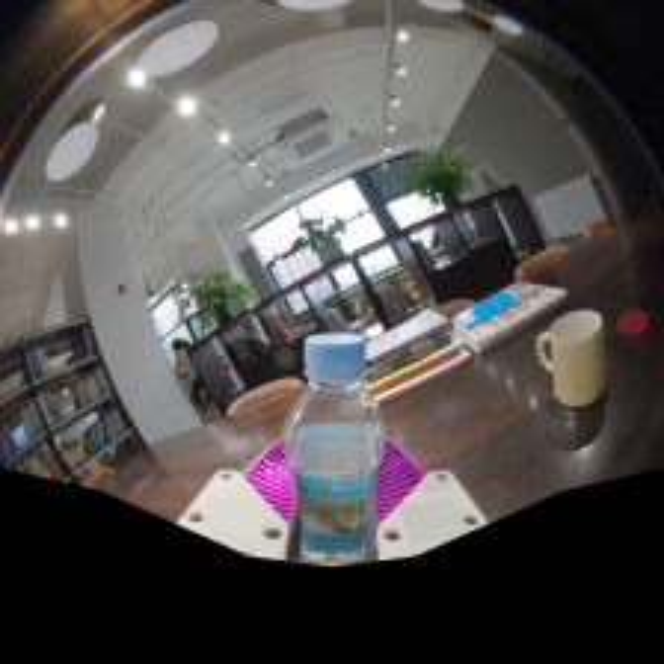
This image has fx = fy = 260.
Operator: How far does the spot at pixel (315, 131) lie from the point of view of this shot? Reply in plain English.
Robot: Estimated at 8.9 feet.
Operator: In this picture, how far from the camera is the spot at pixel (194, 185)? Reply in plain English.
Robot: Roughly 12.4 feet from the viewpoint.
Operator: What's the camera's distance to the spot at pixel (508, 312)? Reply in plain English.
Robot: Roughly 1.6 feet.
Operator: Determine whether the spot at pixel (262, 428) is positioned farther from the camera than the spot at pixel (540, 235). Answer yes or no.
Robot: no
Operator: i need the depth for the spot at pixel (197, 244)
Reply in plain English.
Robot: Approximately 18.4 feet.
